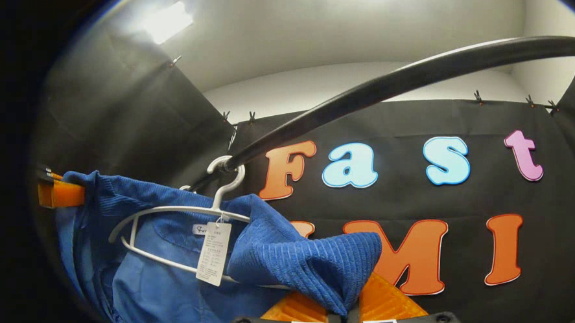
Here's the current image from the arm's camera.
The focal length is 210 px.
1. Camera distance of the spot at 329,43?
69.4 inches
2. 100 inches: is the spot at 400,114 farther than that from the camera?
nope
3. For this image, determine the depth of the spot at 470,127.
30.3 inches
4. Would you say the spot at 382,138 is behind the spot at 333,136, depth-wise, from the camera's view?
nope
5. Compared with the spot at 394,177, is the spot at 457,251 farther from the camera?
nope
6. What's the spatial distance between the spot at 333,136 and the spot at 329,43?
53.6 inches
